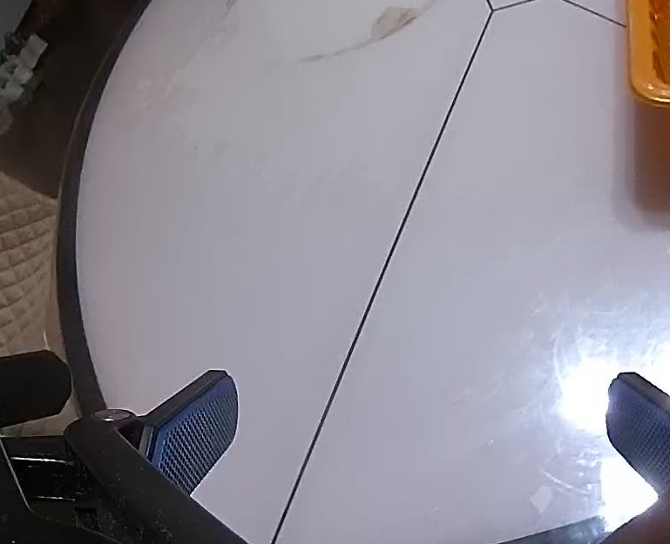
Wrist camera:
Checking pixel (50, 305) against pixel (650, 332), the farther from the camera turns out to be pixel (50, 305).
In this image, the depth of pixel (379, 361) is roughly 0.318 metres.
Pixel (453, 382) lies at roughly 0.298 metres from the camera.
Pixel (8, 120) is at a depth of 2.110 metres.
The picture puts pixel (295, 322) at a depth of 0.348 metres.
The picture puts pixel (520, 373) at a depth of 0.288 metres.
